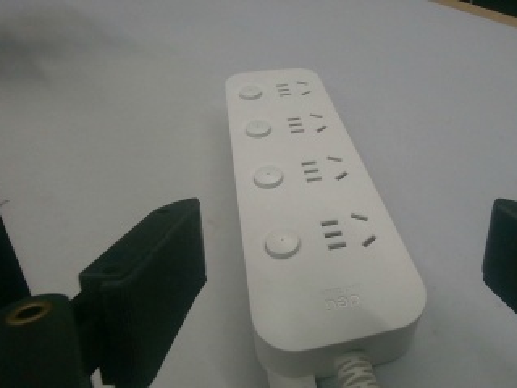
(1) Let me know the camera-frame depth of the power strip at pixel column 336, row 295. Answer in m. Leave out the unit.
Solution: 0.133
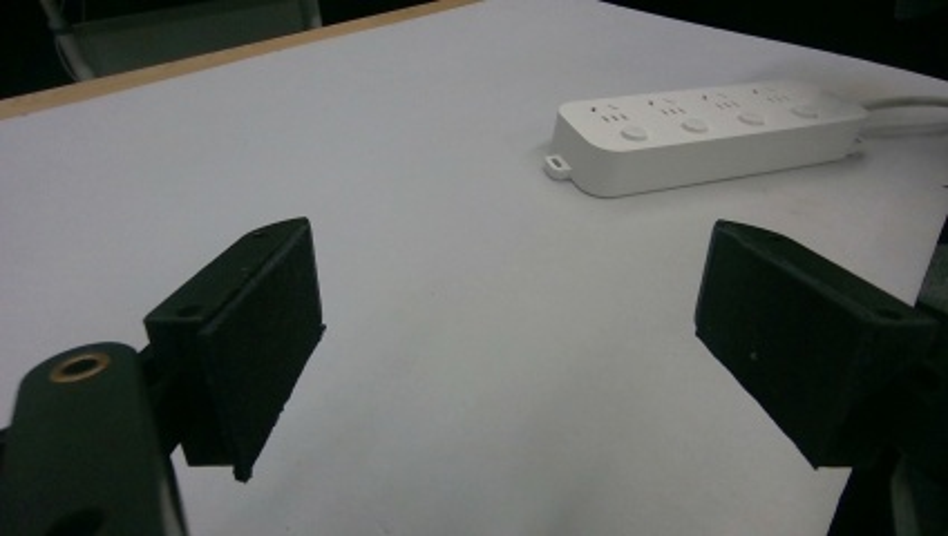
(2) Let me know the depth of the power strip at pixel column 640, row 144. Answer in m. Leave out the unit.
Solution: 0.277
